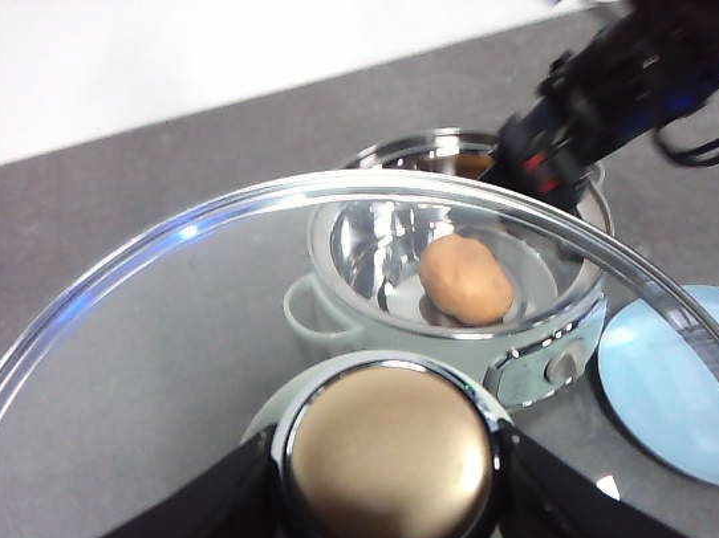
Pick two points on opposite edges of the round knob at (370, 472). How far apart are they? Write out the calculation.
Real size ≈ 3.5 cm
Opposite edges: (302, 500), (484, 427)
Size in pixels = √((484 − 302)² + (500 − 427)²) = 196 px
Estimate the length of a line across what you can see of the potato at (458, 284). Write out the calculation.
Real size ≈ 6.0 cm
Opposite edges: (433, 301), (495, 260)
Size in pixels = √((495 − 433)² + (301 − 260)²) = 74 px
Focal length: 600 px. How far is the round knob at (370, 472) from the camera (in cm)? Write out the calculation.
Distance = focal length × real size / size in pixels = 600 × 3.5 / 196 = 10.7 cm
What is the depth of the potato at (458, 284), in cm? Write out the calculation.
Distance = focal length × real size / size in pixels = 600 × 6.0 / 74 = 48.6 cm
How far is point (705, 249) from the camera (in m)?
0.62
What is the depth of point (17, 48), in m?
0.70
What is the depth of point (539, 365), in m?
0.43
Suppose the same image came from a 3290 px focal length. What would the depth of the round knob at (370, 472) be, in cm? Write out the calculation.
Distance = focal length × real size / size in pixels = 3290 × 3.5 / 196 = 58.8 cm
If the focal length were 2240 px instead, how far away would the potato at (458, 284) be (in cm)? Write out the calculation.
Distance = focal length × real size / size in pixels = 2240 × 6.0 / 74 = 181.6 cm
